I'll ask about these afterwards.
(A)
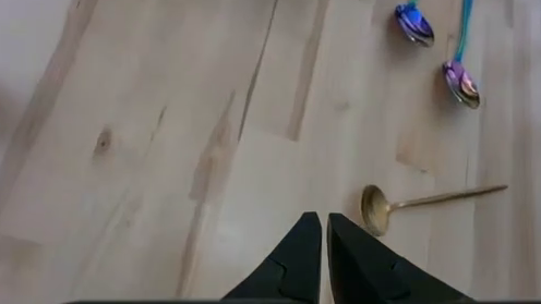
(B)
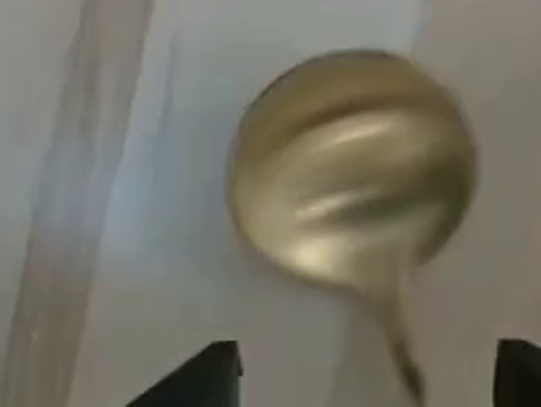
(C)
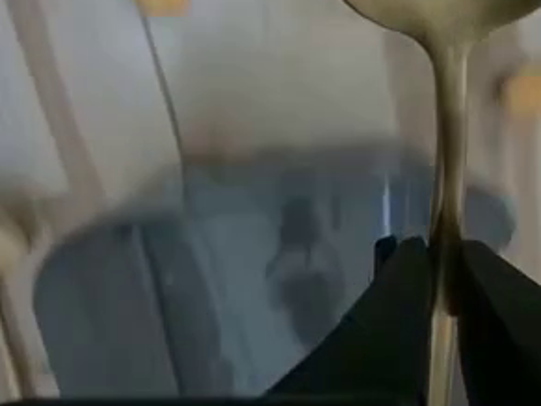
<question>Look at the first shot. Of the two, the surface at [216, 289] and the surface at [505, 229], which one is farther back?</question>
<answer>surface at [505, 229]</answer>
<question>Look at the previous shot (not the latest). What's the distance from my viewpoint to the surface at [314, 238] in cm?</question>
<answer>11.7</answer>
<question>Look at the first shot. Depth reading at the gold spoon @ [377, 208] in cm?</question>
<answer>26.7</answer>
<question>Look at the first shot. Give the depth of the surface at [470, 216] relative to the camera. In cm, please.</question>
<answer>30.2</answer>
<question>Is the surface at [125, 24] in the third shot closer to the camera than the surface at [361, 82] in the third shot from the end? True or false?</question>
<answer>true</answer>
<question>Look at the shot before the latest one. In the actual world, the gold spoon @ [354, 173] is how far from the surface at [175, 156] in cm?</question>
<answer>3.2</answer>
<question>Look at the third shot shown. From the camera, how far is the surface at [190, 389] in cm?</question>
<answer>28.7</answer>
